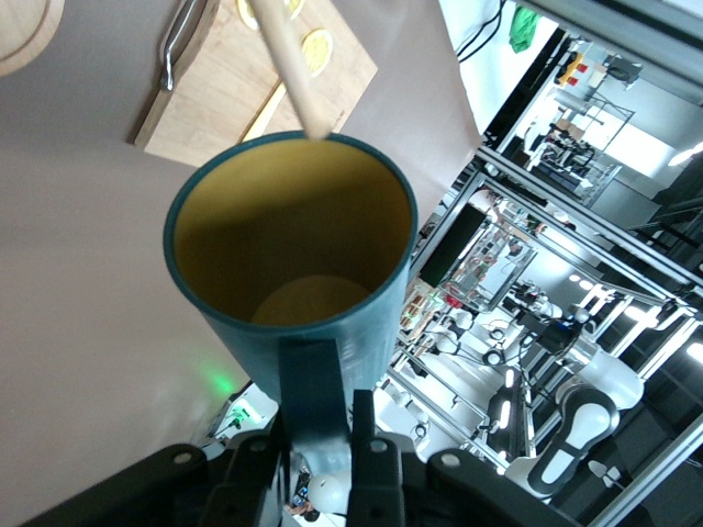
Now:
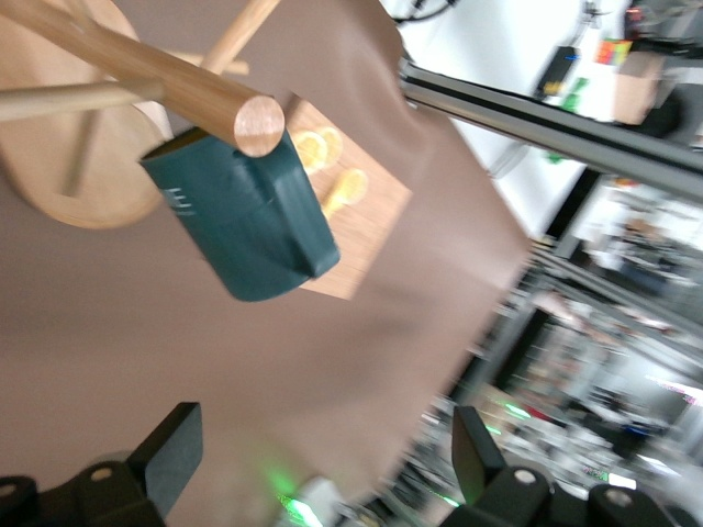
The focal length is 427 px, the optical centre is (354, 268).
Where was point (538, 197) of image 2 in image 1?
[491, 91]
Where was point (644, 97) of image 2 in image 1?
out of view
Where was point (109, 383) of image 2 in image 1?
[5, 301]
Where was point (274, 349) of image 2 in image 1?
hidden
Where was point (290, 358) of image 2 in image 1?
hidden
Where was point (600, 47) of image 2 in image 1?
out of view
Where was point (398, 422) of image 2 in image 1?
hidden
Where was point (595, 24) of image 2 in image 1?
out of view
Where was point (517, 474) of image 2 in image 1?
on the gripper
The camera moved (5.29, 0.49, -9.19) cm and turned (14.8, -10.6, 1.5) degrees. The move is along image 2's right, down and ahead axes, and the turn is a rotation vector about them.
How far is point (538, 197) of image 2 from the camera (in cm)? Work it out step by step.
In image 1: (491, 91)
Lens distortion: small
With the camera's turn undone = (491, 91) rotated by (-14.8, 10.6, -1.5) degrees = (568, 197)
Parallax in x = 568 - 538 = 30 px
Pixels from centre = 568 - 354 = 214 px
Depth = (focal length × move right - pixels from centre × move ahead) / parallax = (427 × 5.29 - 214 × (-9.19)) / 30 = (2258.83 - (-1966.66)) / 30 = 4225.49 / 30 = 140.8 cm
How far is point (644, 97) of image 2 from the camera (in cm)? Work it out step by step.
In image 1: out of view, so can't triangulate
Depth ≈ 143.2 cm
